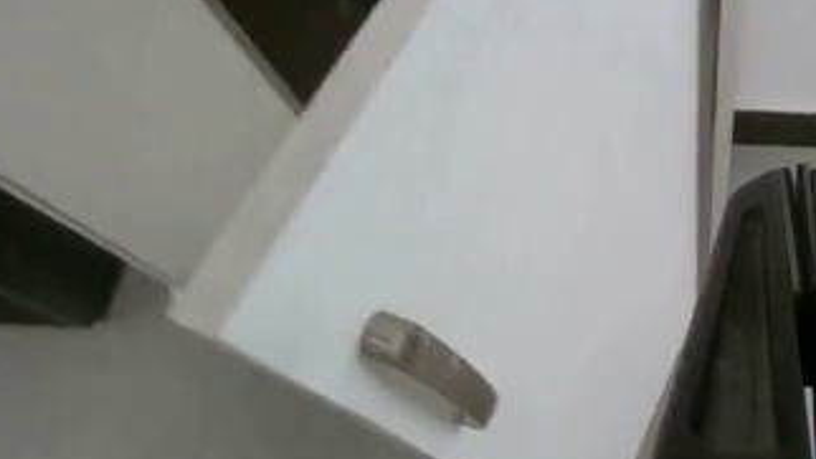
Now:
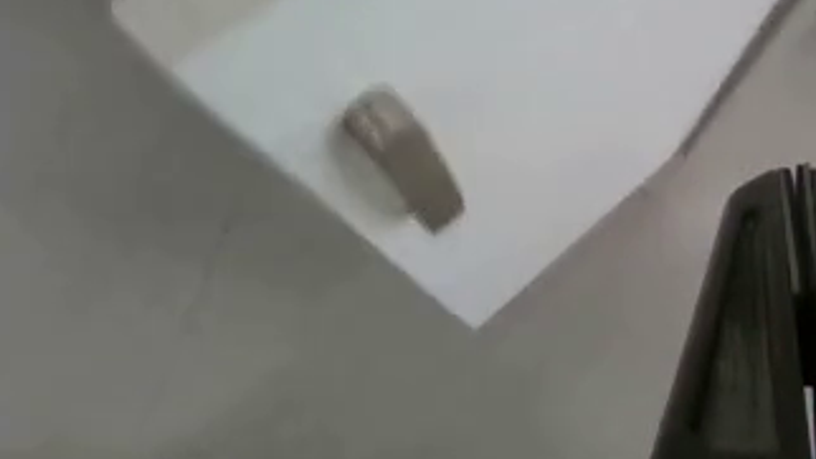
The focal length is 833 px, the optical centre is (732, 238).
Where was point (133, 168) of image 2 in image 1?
out of view
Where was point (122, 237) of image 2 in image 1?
out of view
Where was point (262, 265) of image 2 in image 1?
out of view
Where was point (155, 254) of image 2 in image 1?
out of view
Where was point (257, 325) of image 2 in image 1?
out of view
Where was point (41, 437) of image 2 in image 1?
out of view
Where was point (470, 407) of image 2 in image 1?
out of view
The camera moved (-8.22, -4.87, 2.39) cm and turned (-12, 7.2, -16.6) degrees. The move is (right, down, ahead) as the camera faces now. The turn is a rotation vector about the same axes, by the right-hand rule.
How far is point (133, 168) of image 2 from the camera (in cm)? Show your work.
In image 1: out of view, so can't triangulate
Estimated depth ≈ 93.6 cm
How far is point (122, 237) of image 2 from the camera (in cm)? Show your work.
In image 1: out of view, so can't triangulate
Estimated depth ≈ 92.0 cm
